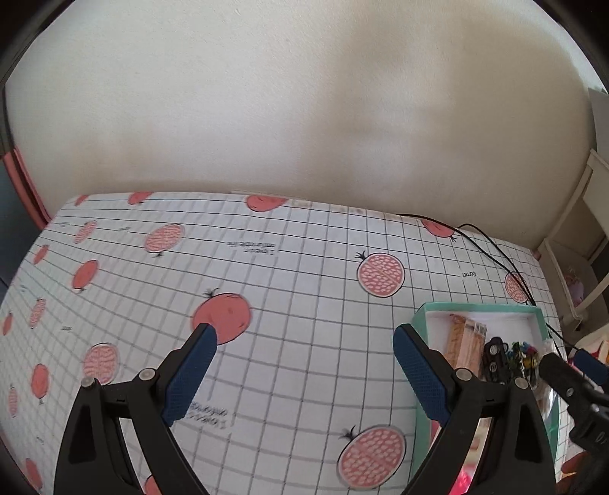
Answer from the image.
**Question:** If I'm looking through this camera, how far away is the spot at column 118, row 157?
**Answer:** The spot at column 118, row 157 sits about 409 mm away.

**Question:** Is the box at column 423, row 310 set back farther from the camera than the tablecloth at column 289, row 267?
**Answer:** No

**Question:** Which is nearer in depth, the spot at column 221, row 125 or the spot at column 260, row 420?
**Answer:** It's the spot at column 260, row 420.

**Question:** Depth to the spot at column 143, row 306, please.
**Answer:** Close to 240 mm.

